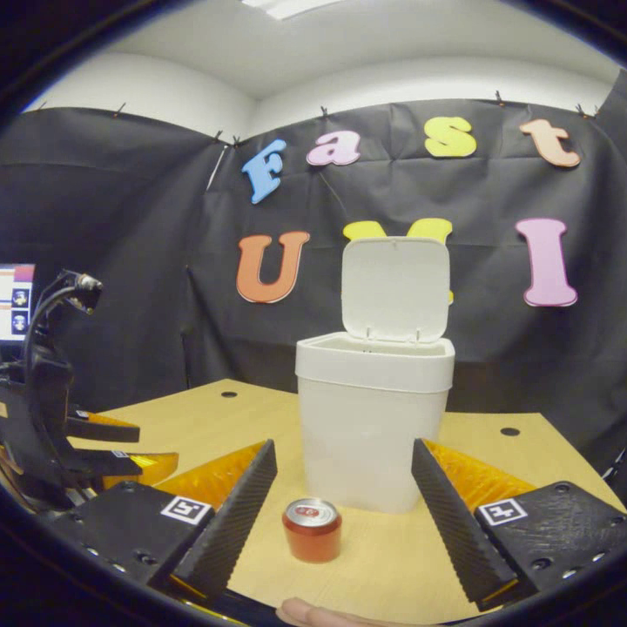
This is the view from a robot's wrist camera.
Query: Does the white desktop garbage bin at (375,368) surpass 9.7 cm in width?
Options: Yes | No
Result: Yes
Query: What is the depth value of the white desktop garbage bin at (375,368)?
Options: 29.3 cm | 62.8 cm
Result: 29.3 cm
